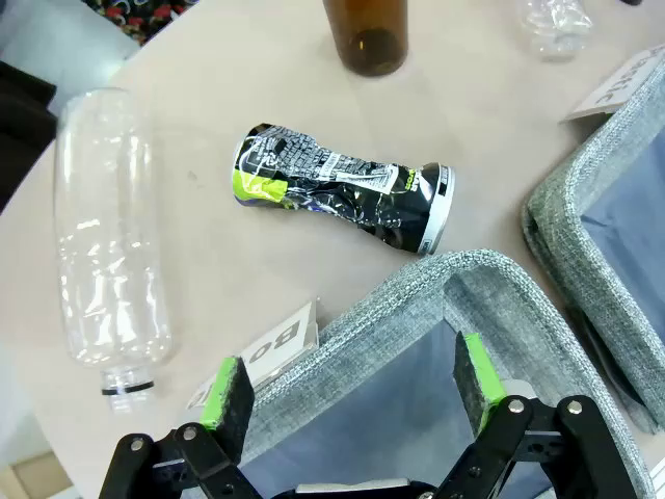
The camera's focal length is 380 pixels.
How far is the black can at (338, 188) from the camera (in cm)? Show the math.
Actual span ≈ 12.4 cm
Opposite edges: (234, 163), (447, 214)
Span in pixels = √((447 − 234)² + (214 − 163)²) = 219 px
Distance = focal length × actual span ÷ span in pixels = 380 × 12.4 ÷ 219 = 21.5 cm
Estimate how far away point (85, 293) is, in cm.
22.9
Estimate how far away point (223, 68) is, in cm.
28.0
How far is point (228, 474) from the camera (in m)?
0.077
